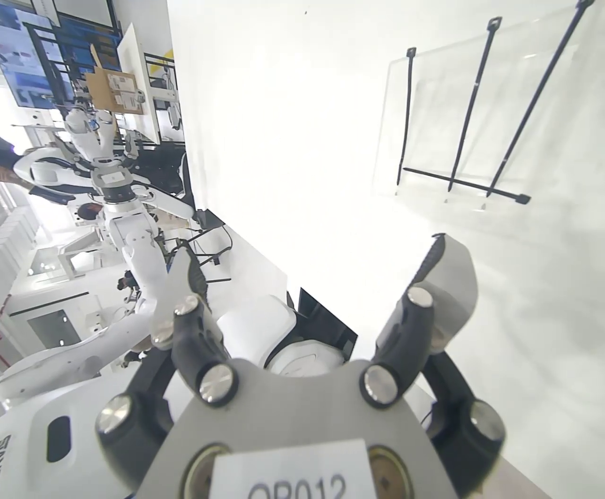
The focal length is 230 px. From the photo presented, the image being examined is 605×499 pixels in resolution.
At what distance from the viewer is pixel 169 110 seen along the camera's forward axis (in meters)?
2.728

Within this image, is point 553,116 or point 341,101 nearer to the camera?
point 553,116

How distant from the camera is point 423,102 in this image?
17.6 cm

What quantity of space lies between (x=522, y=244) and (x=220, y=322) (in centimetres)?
60.0

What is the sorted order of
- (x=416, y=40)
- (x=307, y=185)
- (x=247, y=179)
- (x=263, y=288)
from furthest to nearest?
(x=263, y=288) > (x=247, y=179) > (x=307, y=185) > (x=416, y=40)

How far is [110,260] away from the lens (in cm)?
470.5

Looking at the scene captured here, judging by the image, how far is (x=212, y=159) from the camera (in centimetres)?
53.8

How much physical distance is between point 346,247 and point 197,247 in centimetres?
386.5

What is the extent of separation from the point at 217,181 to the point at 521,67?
550 millimetres

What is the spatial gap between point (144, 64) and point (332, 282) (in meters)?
1.672

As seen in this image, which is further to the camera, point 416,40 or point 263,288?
point 263,288

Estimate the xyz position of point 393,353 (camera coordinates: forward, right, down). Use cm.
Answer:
(6.6, 2.7, 3.6)

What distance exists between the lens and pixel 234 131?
0.421 m

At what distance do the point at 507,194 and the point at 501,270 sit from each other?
0.070 m

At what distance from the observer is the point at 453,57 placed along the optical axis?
156 millimetres

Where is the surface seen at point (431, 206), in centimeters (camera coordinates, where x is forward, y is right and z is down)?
(18.8, 11.1, -2.8)

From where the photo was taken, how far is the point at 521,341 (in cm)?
16.0

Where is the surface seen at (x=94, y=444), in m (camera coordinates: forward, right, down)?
(0.307, -0.317, 0.308)

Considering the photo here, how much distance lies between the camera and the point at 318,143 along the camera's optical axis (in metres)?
0.268

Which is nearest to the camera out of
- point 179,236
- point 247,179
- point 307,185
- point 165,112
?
point 307,185

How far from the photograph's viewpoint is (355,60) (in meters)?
0.210

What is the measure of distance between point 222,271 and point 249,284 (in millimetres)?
802

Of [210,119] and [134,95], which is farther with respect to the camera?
[134,95]
